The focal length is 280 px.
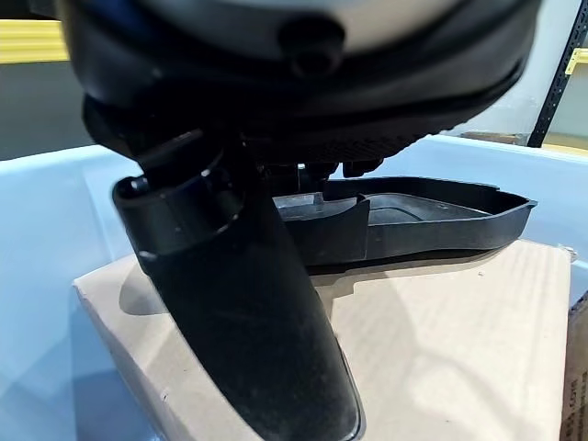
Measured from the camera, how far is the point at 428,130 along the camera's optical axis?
6.1cm

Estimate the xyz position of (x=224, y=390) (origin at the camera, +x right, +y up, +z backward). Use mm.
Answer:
(-18, -42, -71)

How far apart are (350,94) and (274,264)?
0.128 feet

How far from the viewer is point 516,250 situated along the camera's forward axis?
0.720 feet

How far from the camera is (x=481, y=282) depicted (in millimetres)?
191

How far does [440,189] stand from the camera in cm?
23.4

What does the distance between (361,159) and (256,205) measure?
0.117ft

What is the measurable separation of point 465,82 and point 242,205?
0.05 meters

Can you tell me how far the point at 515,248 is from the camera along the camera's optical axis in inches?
8.69

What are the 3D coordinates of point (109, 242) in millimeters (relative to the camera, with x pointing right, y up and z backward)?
(-150, -12, -228)

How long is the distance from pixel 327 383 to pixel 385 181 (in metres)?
0.20

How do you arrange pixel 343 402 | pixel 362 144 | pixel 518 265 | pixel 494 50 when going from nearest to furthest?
pixel 494 50
pixel 362 144
pixel 343 402
pixel 518 265

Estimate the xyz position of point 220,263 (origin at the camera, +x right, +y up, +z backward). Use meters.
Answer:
(-0.016, -0.008, -0.060)

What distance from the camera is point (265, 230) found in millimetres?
64

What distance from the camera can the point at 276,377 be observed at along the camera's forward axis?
7.2 centimetres

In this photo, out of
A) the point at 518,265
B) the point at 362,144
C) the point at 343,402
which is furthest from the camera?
the point at 518,265

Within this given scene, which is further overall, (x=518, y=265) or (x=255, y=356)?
(x=518, y=265)

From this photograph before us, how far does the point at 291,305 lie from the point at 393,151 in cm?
4.9

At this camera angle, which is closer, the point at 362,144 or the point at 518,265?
the point at 362,144

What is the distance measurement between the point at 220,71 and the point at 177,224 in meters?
0.03

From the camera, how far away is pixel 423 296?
18.0cm

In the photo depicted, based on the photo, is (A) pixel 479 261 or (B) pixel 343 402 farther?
(A) pixel 479 261

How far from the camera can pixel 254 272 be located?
0.06 meters
